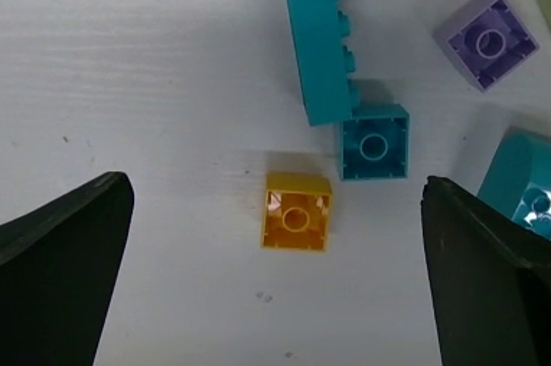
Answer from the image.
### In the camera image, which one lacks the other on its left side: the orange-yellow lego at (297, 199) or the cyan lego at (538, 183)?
The orange-yellow lego.

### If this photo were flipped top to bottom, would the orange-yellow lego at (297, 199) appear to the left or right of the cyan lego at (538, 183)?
Left.

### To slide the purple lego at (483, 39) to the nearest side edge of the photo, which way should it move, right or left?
Right.

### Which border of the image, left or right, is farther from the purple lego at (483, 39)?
Left.

